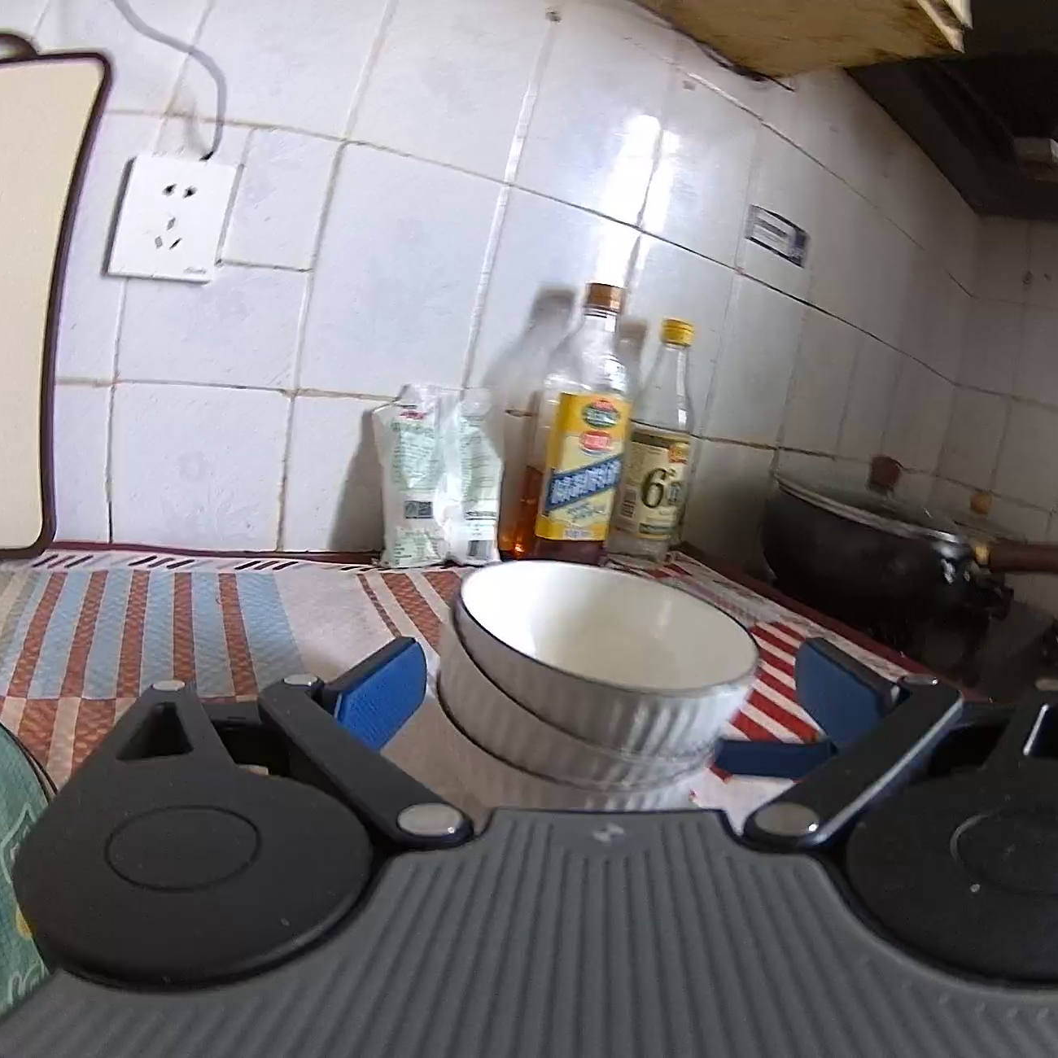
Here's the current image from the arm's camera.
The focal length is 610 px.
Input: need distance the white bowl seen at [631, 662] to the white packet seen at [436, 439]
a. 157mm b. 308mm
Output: b
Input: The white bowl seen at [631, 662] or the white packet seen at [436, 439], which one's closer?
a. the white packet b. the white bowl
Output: b
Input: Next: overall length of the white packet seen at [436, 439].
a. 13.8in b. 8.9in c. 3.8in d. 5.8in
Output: d
